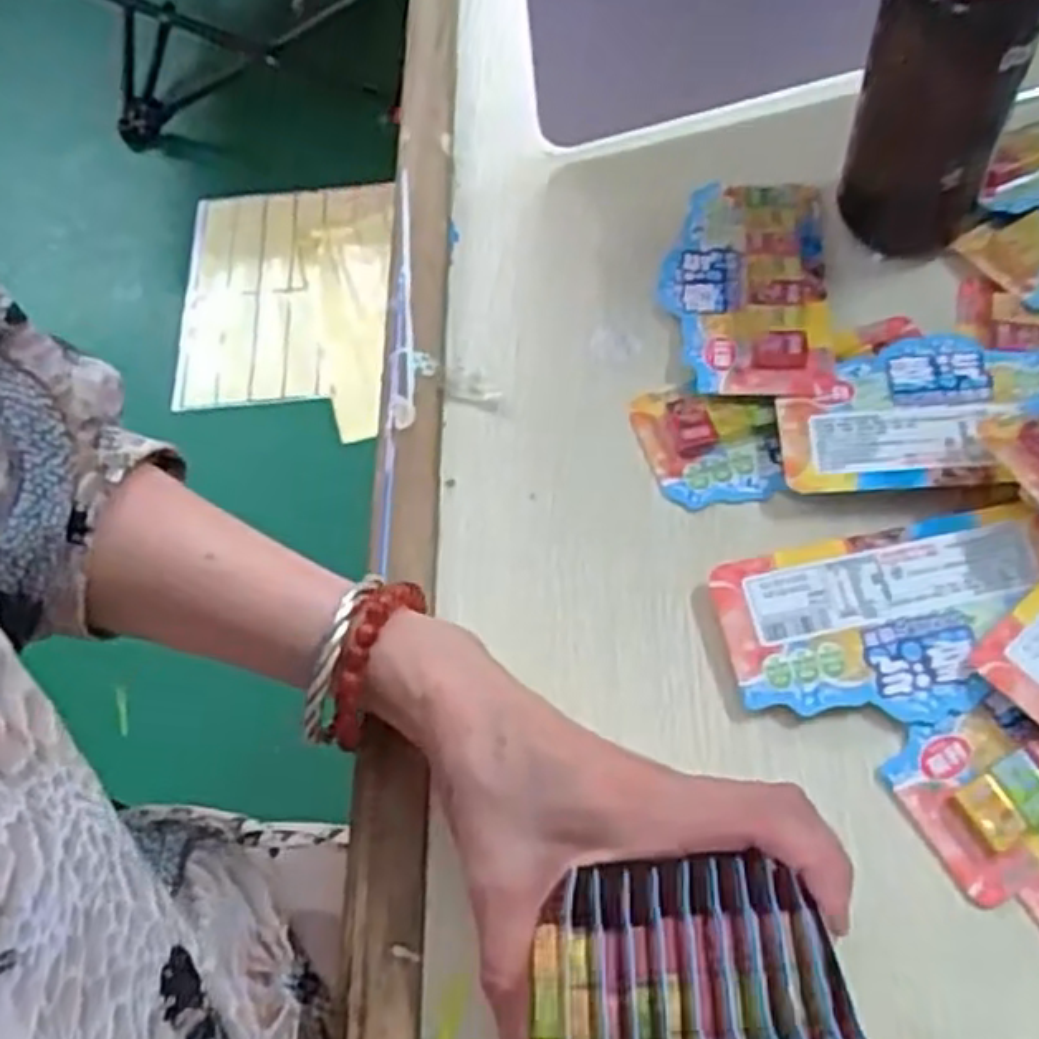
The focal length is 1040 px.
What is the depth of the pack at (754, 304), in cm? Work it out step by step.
Opposite edges: (745, 185), (745, 398)
Physical span ~ 10.2 cm
Span in pixels = 398 - 185 = 213 px
Distance = focal length * physical span / span in pixels = 1040 * 10.2 / 213 = 49.8 cm
